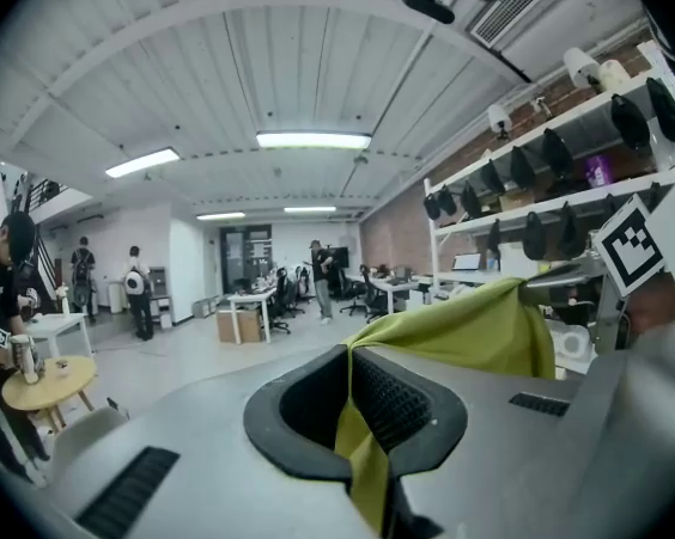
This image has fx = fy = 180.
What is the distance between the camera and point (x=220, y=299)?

5.12 m.

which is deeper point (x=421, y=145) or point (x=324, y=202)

Point (x=324, y=202).

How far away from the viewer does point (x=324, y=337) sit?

2.81 m.

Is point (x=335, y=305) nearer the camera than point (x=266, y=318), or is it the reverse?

Point (x=266, y=318).

